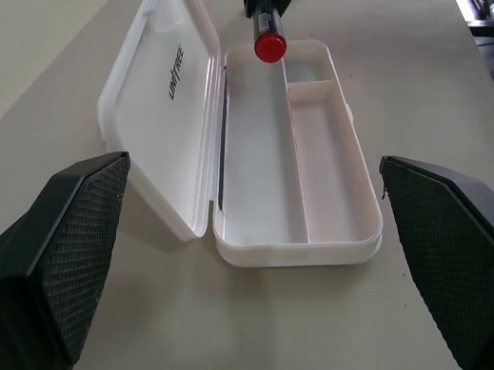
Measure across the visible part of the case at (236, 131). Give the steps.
Real size ≈ 13.8 cm
Opposite edges: (116, 59), (381, 219)
Apparent size = √((381 - 116)² + (219 - 59)²) = 310 px
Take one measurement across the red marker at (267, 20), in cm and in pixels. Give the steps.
Real size ≈ 1.9 cm
Opposite edges: (253, 21), (280, 20)
Apparent size = √((280 - 253)² + (21 - 20)²) = 27 px
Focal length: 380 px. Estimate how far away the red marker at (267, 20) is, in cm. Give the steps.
Depth = focal length × real size / apparent size = 380 × 1.9 / 27 = 26.7 cm
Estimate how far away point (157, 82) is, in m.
0.183
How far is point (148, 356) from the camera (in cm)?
15.7
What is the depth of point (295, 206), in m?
0.202
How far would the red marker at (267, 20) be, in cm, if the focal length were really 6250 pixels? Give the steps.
Depth = focal length × real size / apparent size = 6250 × 1.9 / 27 = 439.8 cm
